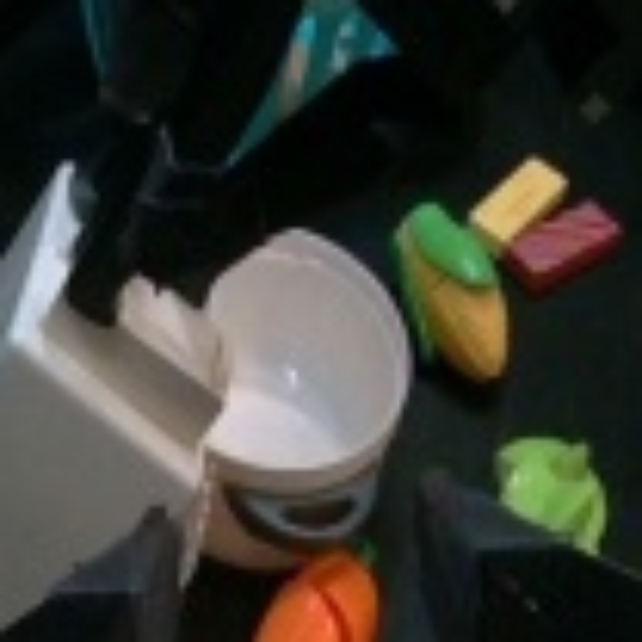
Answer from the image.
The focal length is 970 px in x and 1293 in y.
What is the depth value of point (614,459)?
43.3 cm
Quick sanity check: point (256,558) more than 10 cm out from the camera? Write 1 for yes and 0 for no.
1
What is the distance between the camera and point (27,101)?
52.6 cm
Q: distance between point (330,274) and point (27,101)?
22.0 cm
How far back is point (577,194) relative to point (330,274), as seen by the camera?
15.1 cm
